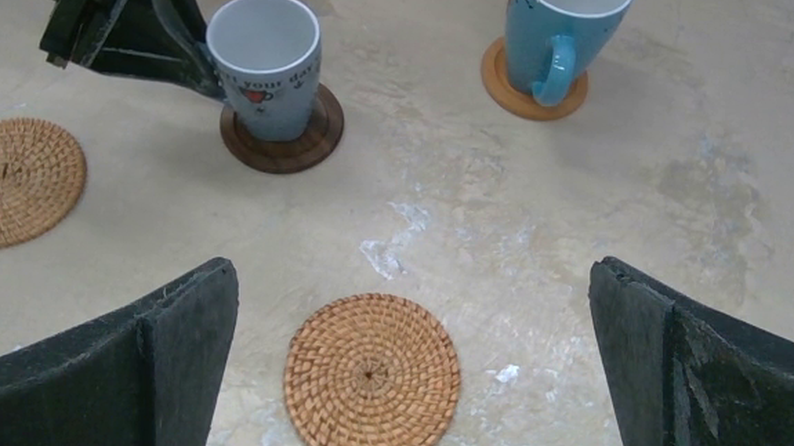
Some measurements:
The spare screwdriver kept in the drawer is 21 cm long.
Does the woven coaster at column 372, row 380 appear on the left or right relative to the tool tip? Left
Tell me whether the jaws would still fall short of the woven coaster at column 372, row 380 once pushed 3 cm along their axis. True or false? True
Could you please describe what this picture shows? Two mugs rest on round wooden coasters on a worn beige surface, with two round woven mats nearby and dark gripper parts at the edges of the view.
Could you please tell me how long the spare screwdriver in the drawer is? The spare screwdriver is 21 cm long.
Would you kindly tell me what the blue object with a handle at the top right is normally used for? It is normally used for drinking hot or cold beverages.
